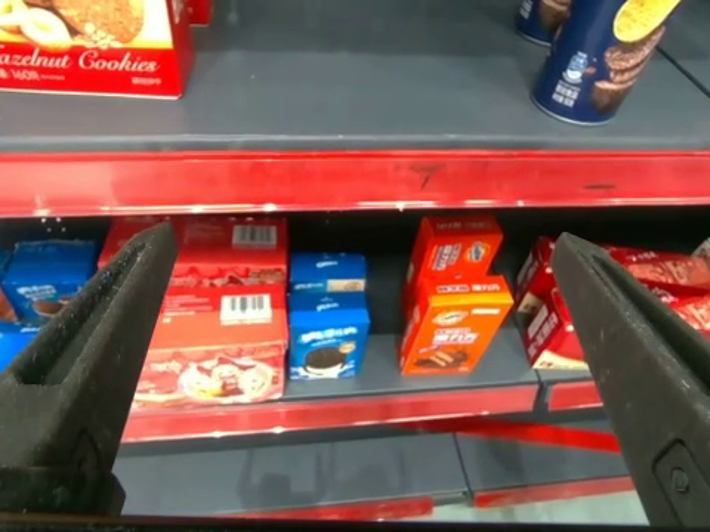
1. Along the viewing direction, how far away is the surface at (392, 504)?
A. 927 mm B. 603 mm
A
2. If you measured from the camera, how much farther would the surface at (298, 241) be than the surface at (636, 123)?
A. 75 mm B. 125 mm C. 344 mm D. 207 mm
C
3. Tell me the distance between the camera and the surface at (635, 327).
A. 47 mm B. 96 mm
B
